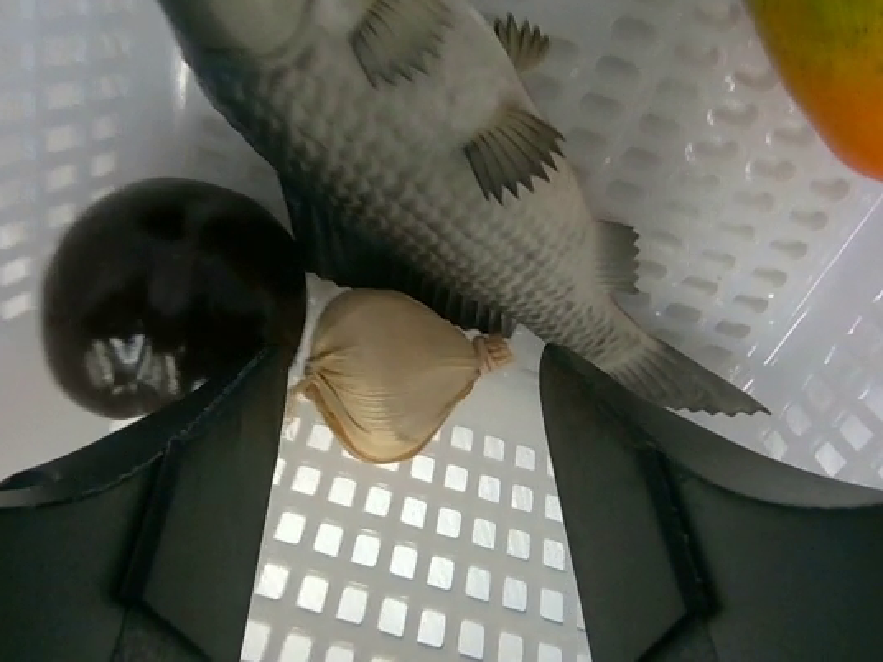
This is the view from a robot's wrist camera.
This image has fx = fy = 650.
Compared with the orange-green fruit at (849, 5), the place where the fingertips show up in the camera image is lower.
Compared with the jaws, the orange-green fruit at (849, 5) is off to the right.
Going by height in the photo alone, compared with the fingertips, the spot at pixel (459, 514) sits lower.
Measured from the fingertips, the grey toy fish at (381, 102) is 58 mm away.
